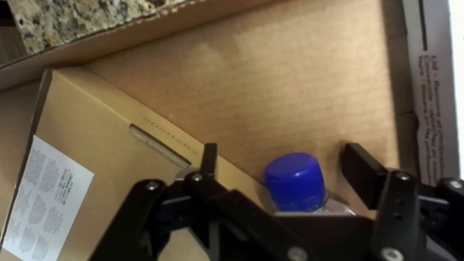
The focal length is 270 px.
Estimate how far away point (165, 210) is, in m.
0.11
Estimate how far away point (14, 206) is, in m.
0.19
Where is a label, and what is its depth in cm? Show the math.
Position in the image: (61, 195)
Edge pixels: (17, 193), (75, 217)
Apparent span = sqrt((75 - 17)**2 + (217 - 193)**2) = 63 px
Real span ~ 4.6 cm
Depth = focal length * real span / apparent span = 270 * 4.6 / 63 = 19.7 cm
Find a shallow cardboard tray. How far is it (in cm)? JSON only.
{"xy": [276, 90], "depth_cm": 16.5}
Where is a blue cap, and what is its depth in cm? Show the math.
Position in the image: (295, 183)
Edge pixels: (268, 190), (322, 177)
Apparent span = sqrt((322 - 268)**2 + (190 - 177)**2) = 56 px
Real span ~ 3.3 cm
Depth = focal length * real span / apparent span = 270 * 3.3 / 56 = 15.9 cm
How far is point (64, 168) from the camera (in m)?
0.17
